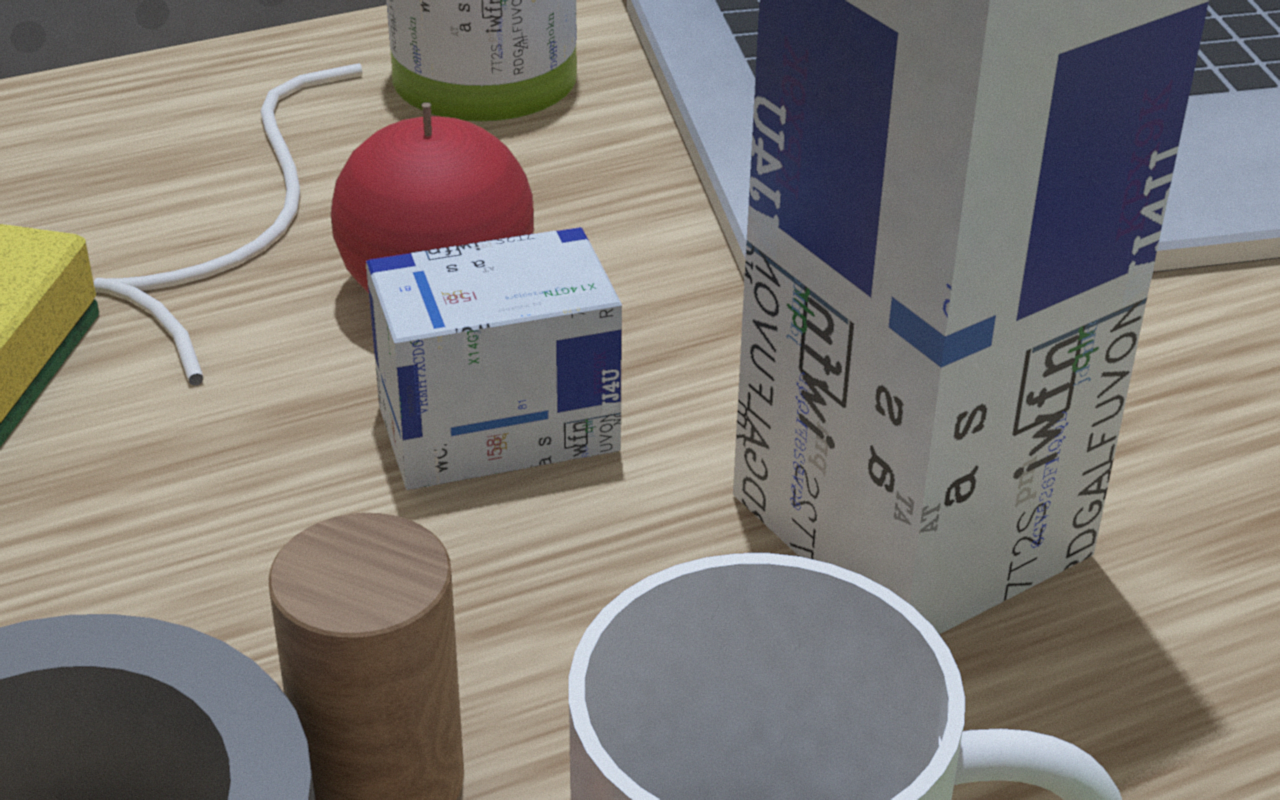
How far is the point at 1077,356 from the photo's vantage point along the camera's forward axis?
483 millimetres

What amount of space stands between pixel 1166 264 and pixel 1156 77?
21.4cm

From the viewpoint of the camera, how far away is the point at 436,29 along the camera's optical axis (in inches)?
27.62

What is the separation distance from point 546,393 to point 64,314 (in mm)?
157

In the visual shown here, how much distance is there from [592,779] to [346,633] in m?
0.077

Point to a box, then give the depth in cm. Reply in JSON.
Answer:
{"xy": [496, 356], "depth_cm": 53.8}

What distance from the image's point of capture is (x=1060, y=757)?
382 mm

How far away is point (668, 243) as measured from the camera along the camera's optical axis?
25.97 inches

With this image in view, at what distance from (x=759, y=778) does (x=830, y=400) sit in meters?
0.102

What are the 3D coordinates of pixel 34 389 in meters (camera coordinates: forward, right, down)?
(0.586, -0.180, -0.003)

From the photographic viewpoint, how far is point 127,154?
0.700m

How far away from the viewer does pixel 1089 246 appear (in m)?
0.461

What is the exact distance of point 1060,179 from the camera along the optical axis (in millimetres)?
441

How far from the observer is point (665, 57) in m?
0.737

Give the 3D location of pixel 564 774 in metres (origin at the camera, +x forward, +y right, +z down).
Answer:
(0.477, -0.018, 0.090)

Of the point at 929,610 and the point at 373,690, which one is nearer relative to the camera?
the point at 373,690

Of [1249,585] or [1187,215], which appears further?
[1187,215]
